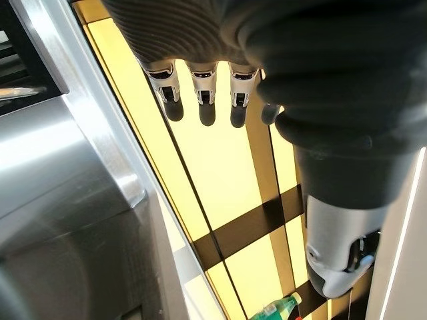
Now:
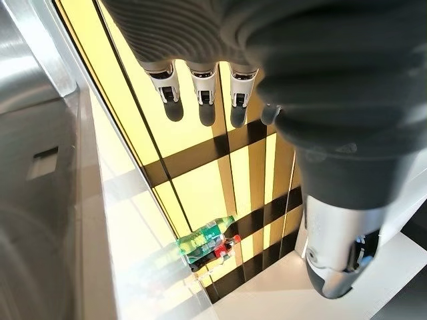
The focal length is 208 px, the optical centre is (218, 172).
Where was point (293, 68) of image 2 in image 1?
on the gripper
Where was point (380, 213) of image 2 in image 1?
on the gripper
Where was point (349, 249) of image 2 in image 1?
on the gripper
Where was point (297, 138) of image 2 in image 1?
on the gripper
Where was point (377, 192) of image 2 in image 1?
on the gripper
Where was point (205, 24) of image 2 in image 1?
on the gripper
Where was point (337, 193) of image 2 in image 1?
on the gripper
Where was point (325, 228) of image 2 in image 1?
on the gripper
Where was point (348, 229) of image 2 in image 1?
on the gripper
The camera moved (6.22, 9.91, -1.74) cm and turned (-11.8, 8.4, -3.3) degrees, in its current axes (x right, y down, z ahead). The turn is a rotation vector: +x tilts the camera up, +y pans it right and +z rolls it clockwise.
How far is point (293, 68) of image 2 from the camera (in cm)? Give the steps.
Match in image 1: it moves with the camera, so can't triangulate
Depth ≈ 5.0 cm
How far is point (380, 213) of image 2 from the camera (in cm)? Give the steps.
Match in image 1: it moves with the camera, so can't triangulate
Depth ≈ 6.7 cm
